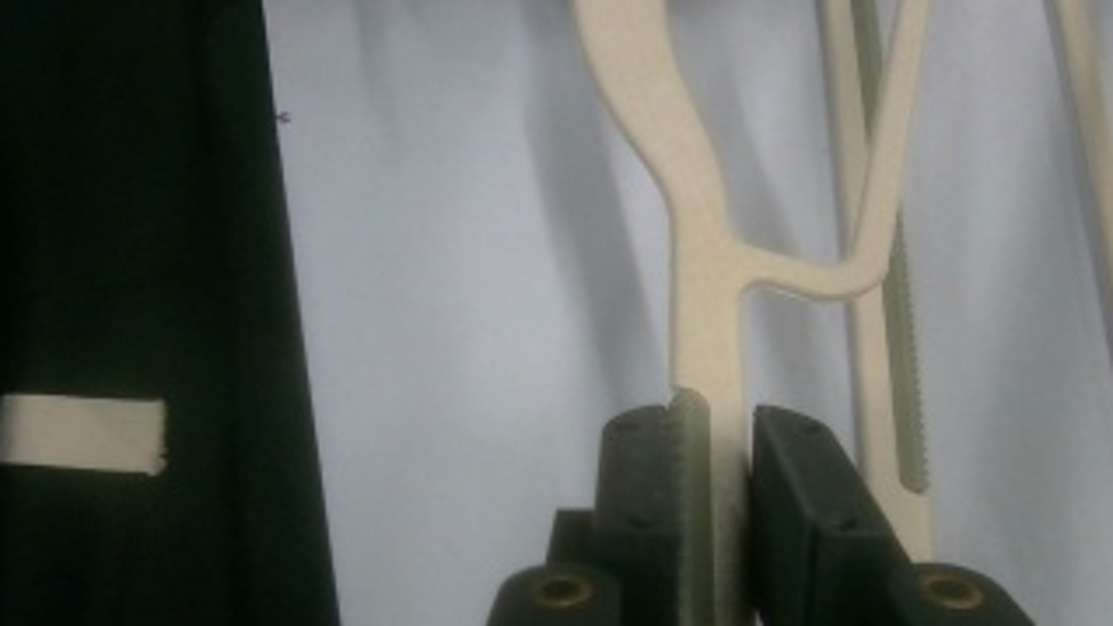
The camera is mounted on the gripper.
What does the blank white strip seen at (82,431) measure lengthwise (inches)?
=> 1.8 in end to end.
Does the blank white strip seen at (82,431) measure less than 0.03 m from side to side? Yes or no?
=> yes
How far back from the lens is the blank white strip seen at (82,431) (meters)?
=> Somewhere near 0.202 m.
